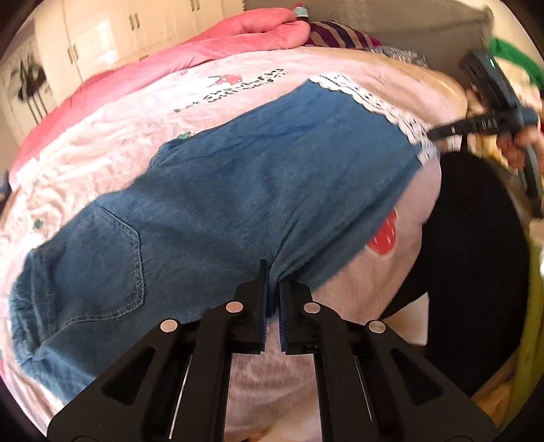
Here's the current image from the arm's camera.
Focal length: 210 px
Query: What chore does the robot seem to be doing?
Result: Folding clothes on a bed
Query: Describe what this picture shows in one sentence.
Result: A black gripper reaches over blue denim pants laid on a pale pink patterned cover, with another dark robot arm at the upper right.
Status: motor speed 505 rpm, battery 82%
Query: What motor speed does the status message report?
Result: 505 rpm
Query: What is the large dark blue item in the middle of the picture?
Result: It is a pair of denim pants.
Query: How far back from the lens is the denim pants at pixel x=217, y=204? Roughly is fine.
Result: The depth is 15 cm.
